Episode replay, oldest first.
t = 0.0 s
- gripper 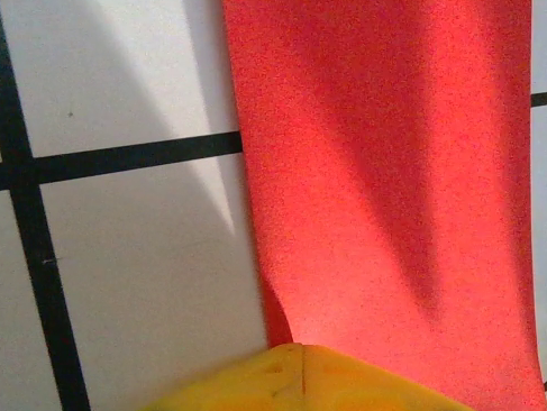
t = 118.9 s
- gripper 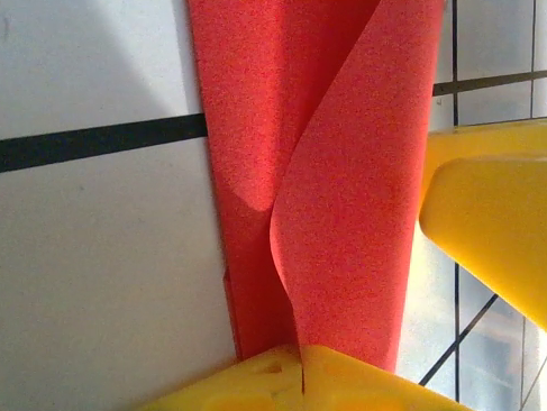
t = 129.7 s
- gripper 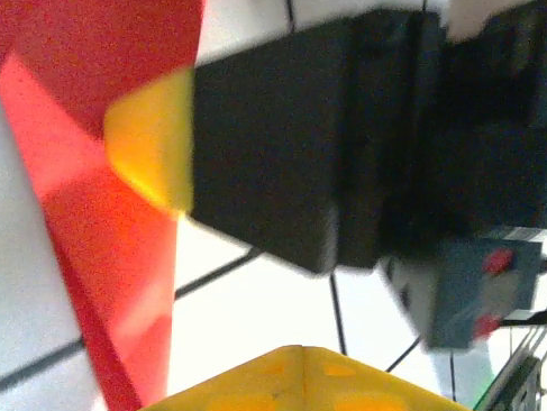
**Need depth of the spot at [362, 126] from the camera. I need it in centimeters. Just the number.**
10.1

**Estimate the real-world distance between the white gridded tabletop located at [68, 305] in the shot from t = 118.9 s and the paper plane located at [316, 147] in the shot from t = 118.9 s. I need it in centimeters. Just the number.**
5.3

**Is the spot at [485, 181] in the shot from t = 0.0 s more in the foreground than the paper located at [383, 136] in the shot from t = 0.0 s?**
No

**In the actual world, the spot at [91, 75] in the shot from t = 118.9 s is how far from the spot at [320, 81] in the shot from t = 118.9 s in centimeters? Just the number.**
4.7

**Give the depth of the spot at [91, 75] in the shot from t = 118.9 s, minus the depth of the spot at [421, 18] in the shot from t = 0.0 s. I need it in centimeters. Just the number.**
-4.1

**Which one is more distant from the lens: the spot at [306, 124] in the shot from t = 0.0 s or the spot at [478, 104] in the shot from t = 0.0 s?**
spot at [478, 104] in the shot from t = 0.0 s

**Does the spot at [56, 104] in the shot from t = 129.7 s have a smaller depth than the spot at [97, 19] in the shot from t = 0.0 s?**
No

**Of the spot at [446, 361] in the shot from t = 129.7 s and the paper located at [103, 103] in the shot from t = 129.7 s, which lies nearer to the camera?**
paper located at [103, 103] in the shot from t = 129.7 s

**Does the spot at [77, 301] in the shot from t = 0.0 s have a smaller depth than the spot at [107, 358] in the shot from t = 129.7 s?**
Yes

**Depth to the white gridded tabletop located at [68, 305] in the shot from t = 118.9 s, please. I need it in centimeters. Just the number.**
6.4

